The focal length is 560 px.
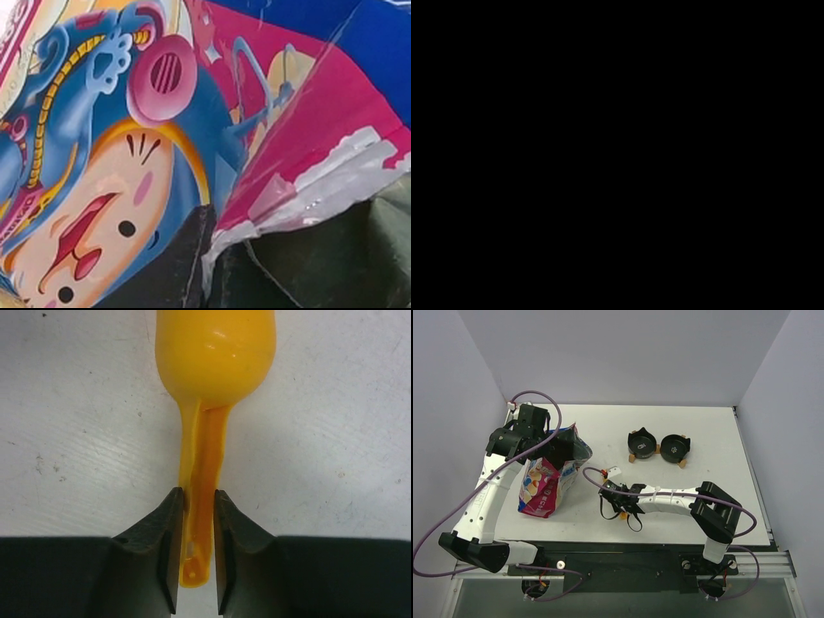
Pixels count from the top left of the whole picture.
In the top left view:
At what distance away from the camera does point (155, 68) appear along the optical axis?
0.17 metres

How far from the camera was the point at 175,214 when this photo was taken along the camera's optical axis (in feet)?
0.50

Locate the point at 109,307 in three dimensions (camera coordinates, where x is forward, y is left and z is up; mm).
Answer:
(83, 14, -23)

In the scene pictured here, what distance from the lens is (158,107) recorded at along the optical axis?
0.534ft

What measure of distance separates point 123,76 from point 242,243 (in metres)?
0.08

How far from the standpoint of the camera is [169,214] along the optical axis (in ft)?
0.50

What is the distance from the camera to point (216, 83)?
148mm

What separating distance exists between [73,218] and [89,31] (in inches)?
2.47

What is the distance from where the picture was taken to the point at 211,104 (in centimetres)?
14.8

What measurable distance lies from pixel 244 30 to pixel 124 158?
5.4 centimetres

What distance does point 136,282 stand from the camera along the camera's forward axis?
9.4 cm

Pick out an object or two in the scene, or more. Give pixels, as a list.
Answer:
- bag [324,27]

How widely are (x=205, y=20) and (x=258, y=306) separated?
9.2 cm

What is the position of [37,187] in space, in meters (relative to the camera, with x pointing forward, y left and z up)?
(0.190, 0.056, -0.011)

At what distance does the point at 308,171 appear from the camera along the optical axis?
10.6 cm
